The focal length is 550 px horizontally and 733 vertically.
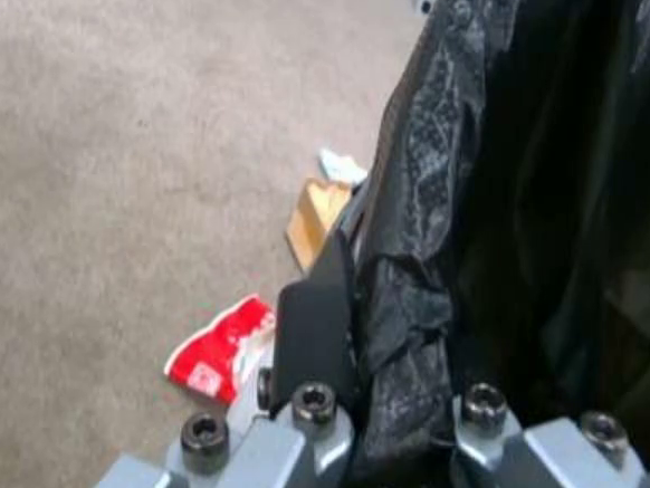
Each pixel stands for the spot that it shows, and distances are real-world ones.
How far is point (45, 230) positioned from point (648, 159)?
0.70 metres

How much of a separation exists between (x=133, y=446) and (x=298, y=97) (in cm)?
78.6

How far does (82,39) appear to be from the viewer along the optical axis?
3.360ft

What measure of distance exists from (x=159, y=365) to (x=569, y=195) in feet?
1.78

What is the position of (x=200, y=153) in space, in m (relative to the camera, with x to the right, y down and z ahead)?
(-0.214, -0.116, 0.936)

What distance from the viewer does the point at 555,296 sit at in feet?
0.63

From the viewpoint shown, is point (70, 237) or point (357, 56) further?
point (357, 56)

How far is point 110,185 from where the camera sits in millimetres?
794

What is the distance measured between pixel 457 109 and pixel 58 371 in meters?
0.57

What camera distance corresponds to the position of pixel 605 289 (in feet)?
0.65

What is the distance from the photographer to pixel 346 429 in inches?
3.80

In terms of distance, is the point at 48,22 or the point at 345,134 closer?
the point at 48,22

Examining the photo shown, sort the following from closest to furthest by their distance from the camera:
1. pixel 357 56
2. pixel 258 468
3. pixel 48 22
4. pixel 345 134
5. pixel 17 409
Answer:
pixel 258 468 < pixel 17 409 < pixel 48 22 < pixel 345 134 < pixel 357 56

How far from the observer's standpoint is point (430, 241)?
0.375 feet

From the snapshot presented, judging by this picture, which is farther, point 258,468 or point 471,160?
point 471,160

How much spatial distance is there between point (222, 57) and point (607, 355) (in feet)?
3.59

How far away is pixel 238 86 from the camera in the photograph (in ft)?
3.73

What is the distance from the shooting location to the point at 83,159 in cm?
81.1

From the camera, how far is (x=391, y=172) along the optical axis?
0.403 ft

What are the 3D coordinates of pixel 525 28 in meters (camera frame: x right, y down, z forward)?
(0.053, -0.042, 0.145)

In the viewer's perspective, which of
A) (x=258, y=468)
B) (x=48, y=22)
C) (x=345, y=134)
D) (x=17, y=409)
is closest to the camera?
(x=258, y=468)

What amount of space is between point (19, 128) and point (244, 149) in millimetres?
365

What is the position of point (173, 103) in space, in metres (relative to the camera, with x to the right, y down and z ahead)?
(-0.280, -0.195, 1.007)
